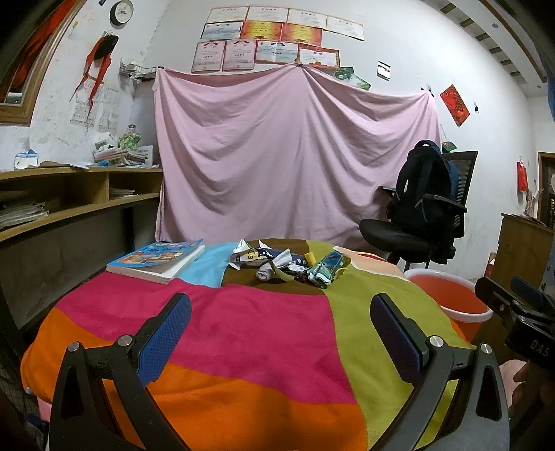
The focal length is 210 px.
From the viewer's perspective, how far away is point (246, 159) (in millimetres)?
1109

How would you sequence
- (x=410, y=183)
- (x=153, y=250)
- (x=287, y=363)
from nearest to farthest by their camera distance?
(x=287, y=363), (x=153, y=250), (x=410, y=183)

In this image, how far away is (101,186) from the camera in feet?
1.889

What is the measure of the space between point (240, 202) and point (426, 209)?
943mm

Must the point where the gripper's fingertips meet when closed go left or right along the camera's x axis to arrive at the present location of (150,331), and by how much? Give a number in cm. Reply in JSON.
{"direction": "left", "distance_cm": 5.3}

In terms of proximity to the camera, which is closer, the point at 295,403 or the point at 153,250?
the point at 295,403

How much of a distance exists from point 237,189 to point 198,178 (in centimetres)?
22.6

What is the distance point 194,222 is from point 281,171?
0.567 metres

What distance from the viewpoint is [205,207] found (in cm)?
114.5

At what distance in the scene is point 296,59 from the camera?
1.003 metres

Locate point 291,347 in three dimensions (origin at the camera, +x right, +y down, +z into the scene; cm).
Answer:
(1.2, 10.8, 18.2)

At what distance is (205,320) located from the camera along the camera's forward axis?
20.9 cm

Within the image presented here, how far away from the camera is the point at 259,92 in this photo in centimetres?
102.9

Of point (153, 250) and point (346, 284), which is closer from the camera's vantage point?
point (346, 284)

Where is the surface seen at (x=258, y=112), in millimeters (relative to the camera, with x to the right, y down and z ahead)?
(-116, -684, 1059)

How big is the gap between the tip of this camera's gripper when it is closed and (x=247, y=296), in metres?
0.140

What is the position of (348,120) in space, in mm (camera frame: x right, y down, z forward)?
(416, -674, 1091)

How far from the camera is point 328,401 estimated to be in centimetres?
11.8

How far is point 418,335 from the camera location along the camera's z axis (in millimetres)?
63

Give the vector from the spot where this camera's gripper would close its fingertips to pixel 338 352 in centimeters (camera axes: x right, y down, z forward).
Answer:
(5.7, 7.9, 4.5)

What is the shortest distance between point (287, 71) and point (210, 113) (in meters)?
0.531

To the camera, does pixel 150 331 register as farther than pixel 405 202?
No

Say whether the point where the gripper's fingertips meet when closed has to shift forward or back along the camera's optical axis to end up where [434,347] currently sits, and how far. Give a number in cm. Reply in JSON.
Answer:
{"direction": "back", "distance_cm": 7.6}

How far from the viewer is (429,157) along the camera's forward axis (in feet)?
2.361

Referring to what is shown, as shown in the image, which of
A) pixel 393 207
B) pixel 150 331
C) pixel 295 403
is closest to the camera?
pixel 150 331

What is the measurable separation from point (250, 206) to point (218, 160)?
0.317 metres

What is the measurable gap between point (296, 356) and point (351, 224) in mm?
1166
